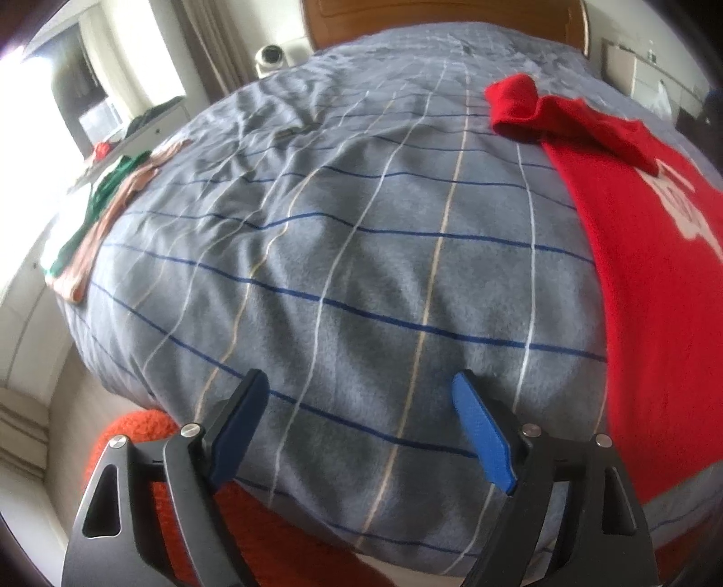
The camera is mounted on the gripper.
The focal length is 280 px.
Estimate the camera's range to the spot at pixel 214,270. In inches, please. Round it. 6
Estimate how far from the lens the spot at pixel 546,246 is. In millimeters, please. 117
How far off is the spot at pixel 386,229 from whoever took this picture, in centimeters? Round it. 15
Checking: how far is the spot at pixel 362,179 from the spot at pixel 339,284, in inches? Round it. 3
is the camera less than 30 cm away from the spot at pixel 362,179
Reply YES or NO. YES.
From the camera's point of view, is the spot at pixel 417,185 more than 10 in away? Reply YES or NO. NO.
